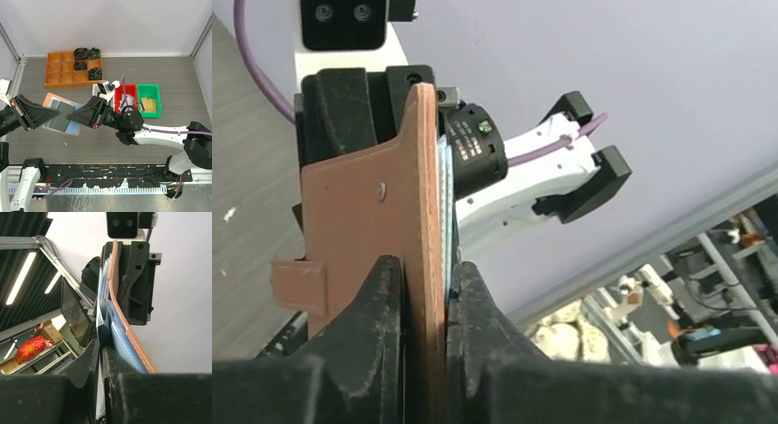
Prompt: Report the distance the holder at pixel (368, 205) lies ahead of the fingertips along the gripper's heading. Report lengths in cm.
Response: 1

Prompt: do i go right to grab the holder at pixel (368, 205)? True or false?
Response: False

